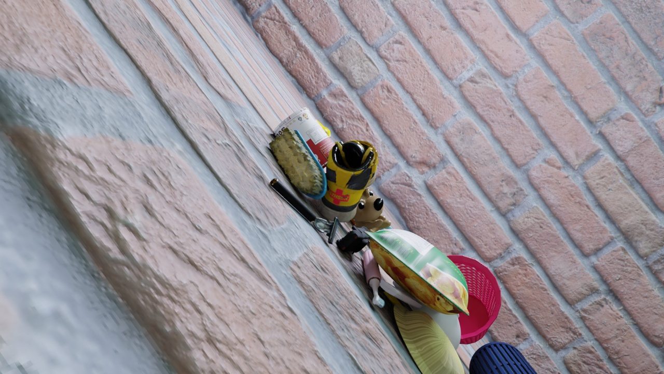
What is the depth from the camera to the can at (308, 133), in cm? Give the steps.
Edge pixels: (275, 127), (326, 162)
Actual size parallel to the image plane ≈ 12.4 cm
Size in the image = √((326 - 275)² + (162 - 127)²) = 62 px
Focal length ≈ 480 px
Distance from the camera = focal length × actual size / size in the image = 480 × 12.4 / 62 = 96.0 cm
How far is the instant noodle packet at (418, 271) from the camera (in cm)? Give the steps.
Edge pixels: (367, 232), (468, 315)
Actual size parallel to the image plane ≈ 22.7 cm
Size in the image = √((468 - 367)² + (315 - 232)²) = 131 px
Distance from the camera = focal length × actual size / size in the image = 480 × 22.7 / 131 = 83.2 cm
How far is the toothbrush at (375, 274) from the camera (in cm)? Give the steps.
Edge pixels: (366, 249), (380, 307)
Actual size parallel to the image plane ≈ 9.8 cm
Size in the image = √((380 - 366)² + (307 - 249)²) = 60 px
Distance from the camera = focal length × actual size / size in the image = 480 × 9.8 / 60 = 78.4 cm
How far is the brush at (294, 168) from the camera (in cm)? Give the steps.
Edge pixels: (279, 133), (322, 197)
Actual size parallel to the image plane ≈ 13.2 cm
Size in the image = √((322 - 279)² + (197 - 133)²) = 77 px
Distance from the camera = focal length × actual size / size in the image = 480 × 13.2 / 77 = 82.3 cm
